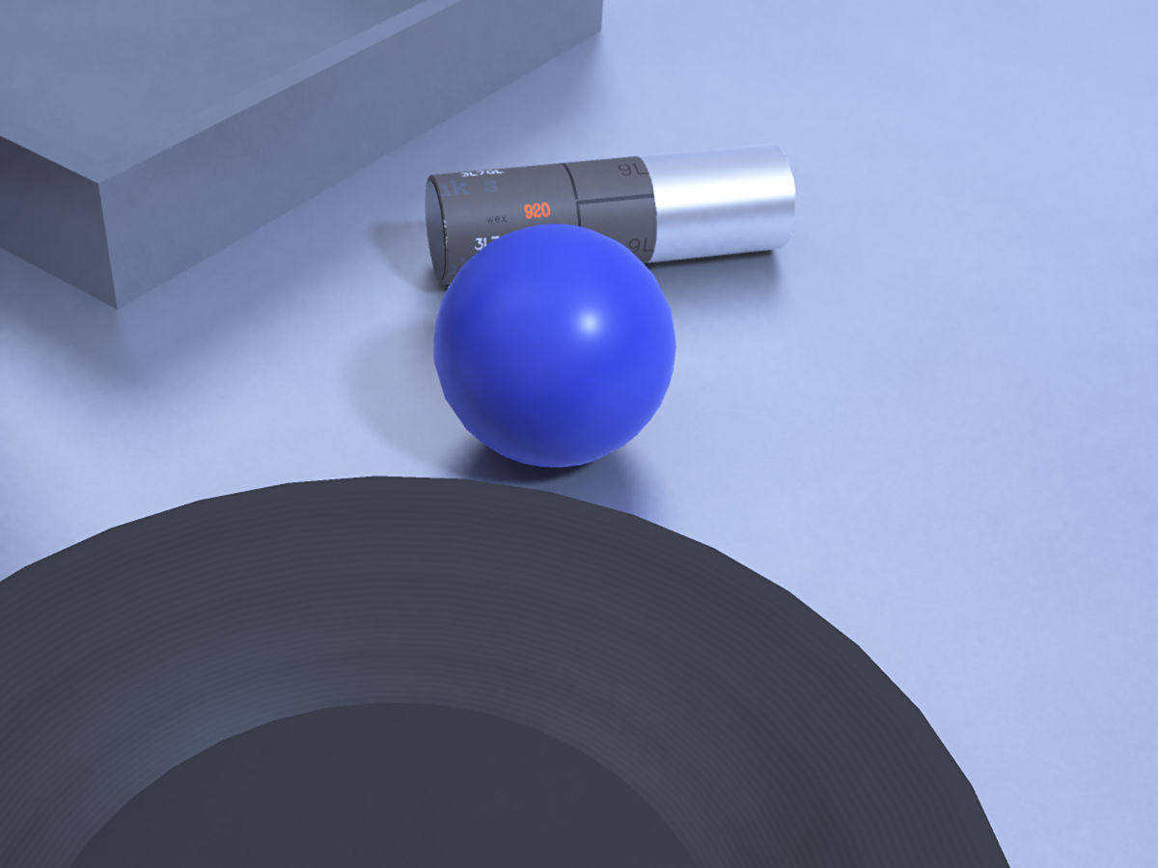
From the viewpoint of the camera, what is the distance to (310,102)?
1.067ft

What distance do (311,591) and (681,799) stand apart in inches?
2.39

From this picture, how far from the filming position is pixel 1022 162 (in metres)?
0.366

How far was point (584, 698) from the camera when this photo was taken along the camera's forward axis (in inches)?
8.91

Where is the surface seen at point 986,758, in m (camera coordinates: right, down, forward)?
(0.058, 0.046, 0.231)

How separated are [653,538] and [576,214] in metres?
0.091

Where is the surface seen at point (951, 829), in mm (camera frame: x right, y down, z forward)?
(46, 49, 201)

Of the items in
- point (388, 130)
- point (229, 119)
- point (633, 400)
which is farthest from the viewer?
point (388, 130)

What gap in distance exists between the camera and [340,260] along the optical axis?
320 millimetres

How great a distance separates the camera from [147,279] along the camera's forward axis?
0.307 m

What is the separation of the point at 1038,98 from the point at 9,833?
0.292 metres

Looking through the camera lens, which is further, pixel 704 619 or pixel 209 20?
pixel 209 20

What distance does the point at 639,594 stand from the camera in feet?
0.764

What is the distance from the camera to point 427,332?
0.304 m

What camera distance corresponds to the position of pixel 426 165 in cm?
35.1

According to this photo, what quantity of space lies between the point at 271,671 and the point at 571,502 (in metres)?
0.050

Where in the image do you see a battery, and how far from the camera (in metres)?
(621, 203), 0.309 metres

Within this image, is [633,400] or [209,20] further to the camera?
[209,20]
